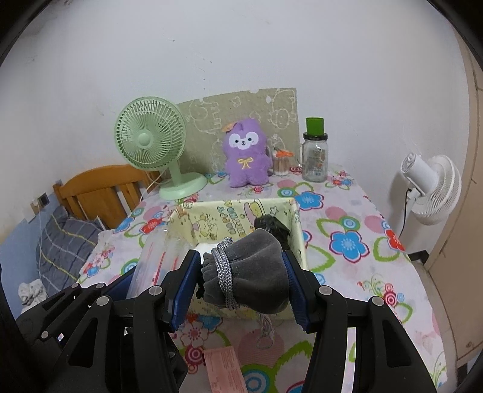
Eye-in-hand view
Input: With x set to the grey drawstring pouch's center column, would img[:, x:] contain the green fan's center?
Output: No
Input: If you ran a tape measure from the lens to each object, which of the grey drawstring pouch or the green fan would give the smaller reading?
Output: The grey drawstring pouch
Input: Reading the image line by line, starting at the top like a page of text, which of the purple plush or the grey drawstring pouch comes earlier?
Output: The purple plush
Input: Which way should the camera pan to push the green fan further from the centre of the view, right or left?
Output: Right
